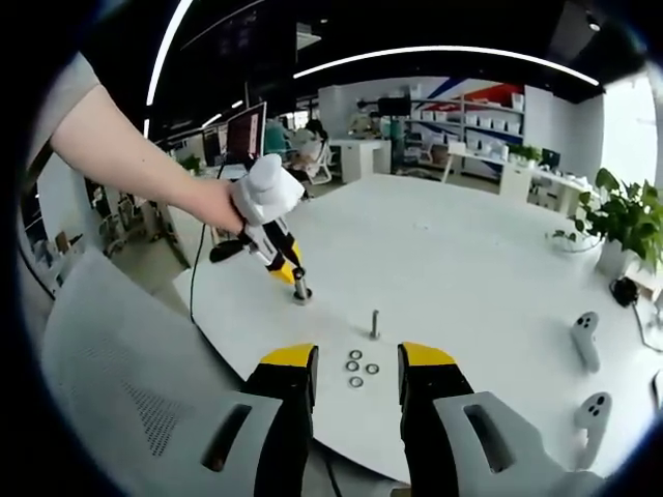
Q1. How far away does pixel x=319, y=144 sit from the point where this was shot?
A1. Around 249.0 cm.

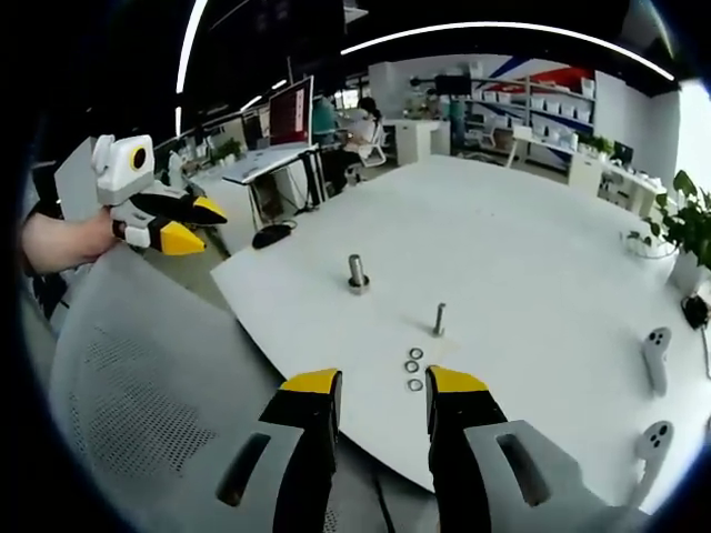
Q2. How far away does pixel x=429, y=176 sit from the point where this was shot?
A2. Around 83.7 cm.

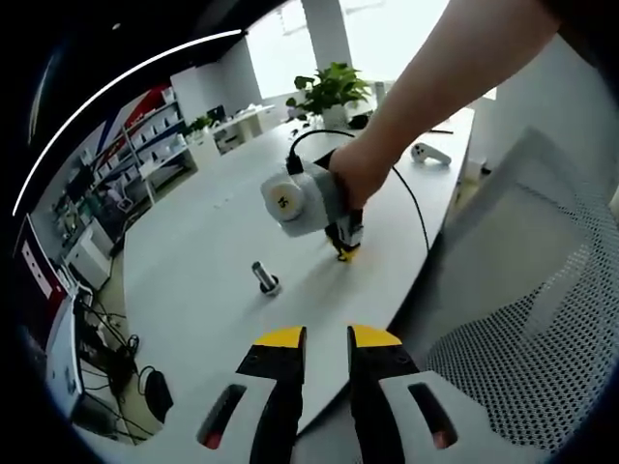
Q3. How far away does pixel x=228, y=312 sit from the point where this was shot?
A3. Around 31.8 cm.

